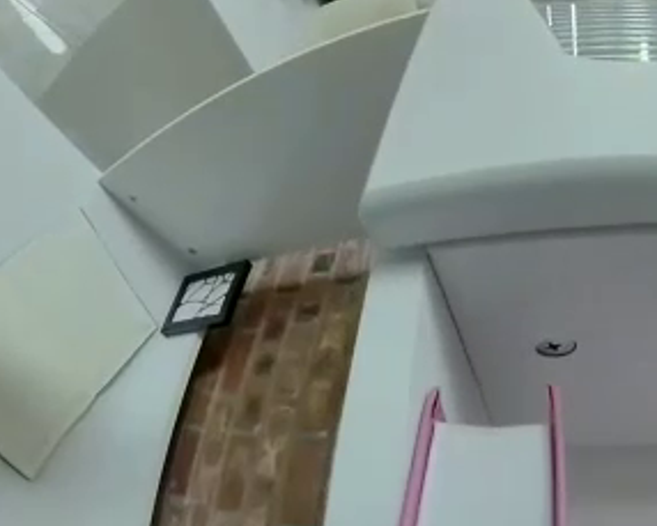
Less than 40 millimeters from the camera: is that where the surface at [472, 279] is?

no

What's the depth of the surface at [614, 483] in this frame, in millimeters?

166

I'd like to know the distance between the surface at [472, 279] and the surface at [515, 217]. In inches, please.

1

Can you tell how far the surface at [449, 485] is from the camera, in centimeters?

5

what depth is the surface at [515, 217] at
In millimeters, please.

72

